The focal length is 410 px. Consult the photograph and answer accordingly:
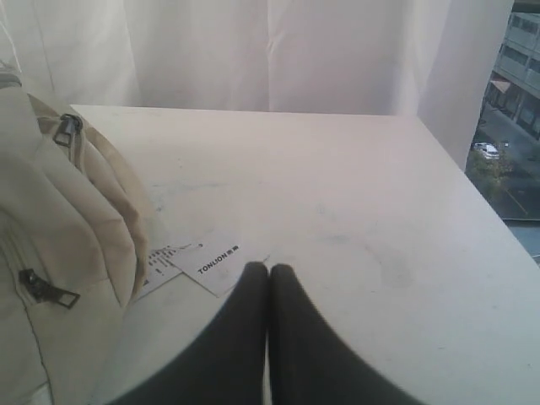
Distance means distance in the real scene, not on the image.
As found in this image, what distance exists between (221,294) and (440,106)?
51.5cm

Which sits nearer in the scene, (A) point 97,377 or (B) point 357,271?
(A) point 97,377

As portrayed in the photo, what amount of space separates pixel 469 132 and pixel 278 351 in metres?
0.71

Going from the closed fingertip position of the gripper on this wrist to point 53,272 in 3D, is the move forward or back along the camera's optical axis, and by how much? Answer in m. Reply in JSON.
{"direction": "forward", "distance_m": 0.121}

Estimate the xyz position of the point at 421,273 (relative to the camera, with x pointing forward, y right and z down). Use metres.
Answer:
(0.376, 0.137, 0.081)

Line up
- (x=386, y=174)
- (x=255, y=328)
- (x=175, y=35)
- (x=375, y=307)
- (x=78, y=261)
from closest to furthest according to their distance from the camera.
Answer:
1. (x=255, y=328)
2. (x=78, y=261)
3. (x=375, y=307)
4. (x=386, y=174)
5. (x=175, y=35)

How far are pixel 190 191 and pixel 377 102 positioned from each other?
39.1cm

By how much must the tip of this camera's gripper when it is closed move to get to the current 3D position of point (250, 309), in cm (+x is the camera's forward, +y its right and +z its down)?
(-3.1, -0.3, -0.5)

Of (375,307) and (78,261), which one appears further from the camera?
(375,307)

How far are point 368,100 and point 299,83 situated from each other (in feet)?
0.40

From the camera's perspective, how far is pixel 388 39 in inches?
26.29

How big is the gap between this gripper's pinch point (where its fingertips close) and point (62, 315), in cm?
17.6

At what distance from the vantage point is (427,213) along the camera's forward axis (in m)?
0.46

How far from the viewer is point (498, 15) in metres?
0.60

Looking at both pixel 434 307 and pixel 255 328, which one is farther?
pixel 434 307

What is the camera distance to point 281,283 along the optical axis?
102 millimetres

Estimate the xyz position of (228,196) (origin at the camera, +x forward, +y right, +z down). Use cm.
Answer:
(49.0, -4.8, 1.4)

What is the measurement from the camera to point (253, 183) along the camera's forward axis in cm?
51.5

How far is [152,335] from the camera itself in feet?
1.04

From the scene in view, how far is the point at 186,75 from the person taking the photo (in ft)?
2.37

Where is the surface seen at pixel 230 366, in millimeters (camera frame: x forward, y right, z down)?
(68, -6, 30)

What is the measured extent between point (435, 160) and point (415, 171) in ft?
0.16

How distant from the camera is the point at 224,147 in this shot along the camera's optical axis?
0.61m

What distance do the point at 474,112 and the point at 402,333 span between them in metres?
0.49

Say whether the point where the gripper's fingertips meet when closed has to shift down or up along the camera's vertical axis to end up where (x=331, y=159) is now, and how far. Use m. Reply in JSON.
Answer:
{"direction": "up", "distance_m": 0.067}

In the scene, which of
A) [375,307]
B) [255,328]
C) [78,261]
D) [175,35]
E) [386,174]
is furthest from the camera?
[175,35]

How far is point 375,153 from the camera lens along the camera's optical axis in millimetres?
590
